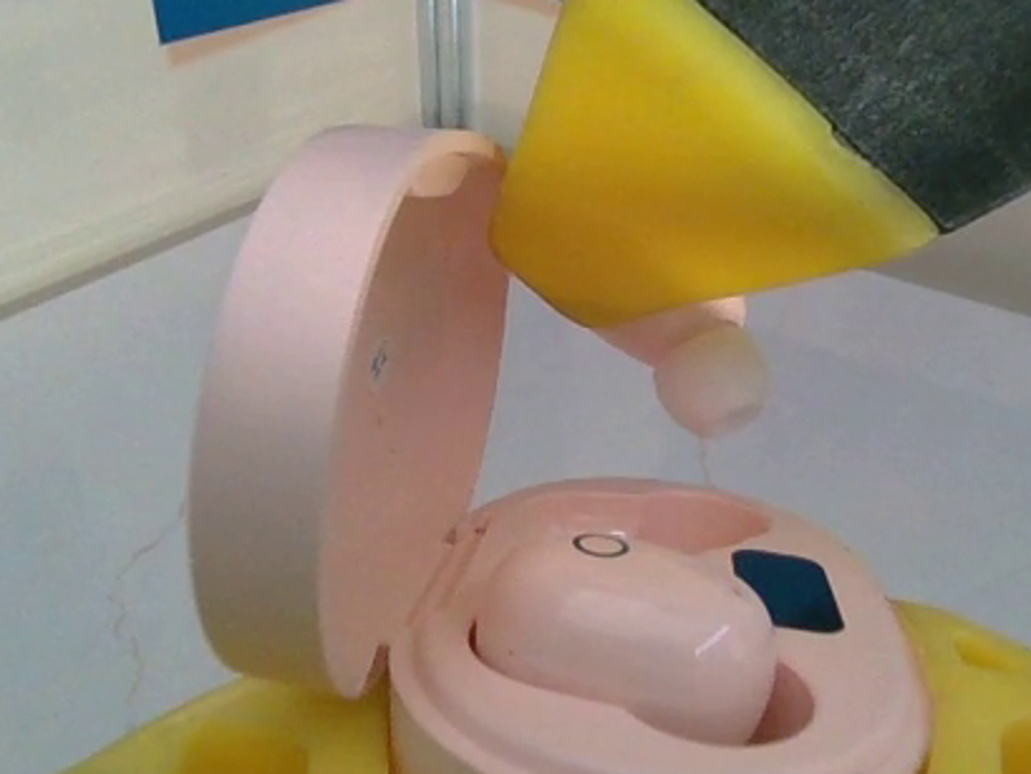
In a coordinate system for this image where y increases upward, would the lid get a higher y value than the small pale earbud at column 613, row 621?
yes
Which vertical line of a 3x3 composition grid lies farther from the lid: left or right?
right
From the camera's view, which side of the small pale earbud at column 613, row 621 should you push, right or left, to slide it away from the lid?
left
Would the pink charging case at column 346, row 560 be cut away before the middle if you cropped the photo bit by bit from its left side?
yes
